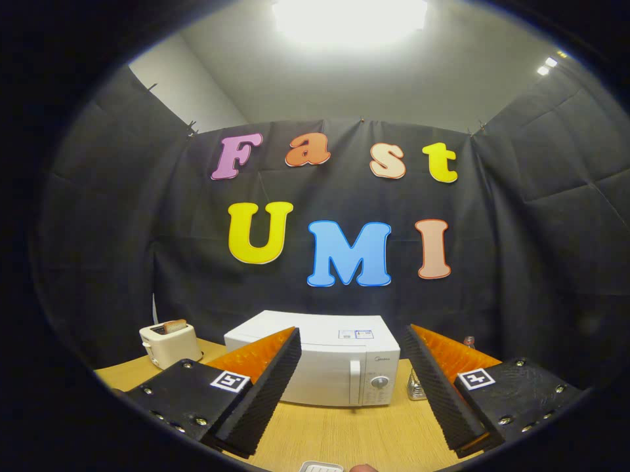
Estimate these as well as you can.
- Compute the depth of the microwave at column 329, row 367 in camera coordinates.
- 36.7 centimeters.
- how far apart the microwave at column 329, row 367 and the surface at column 478, row 328
- 74.8 centimeters.
- Can you tell how far the surface at column 199, row 157 is from the camera?
- 103.0 centimeters.
- If I'm looking through this camera, how far away is the surface at column 445, row 145?
- 93.4 centimeters.
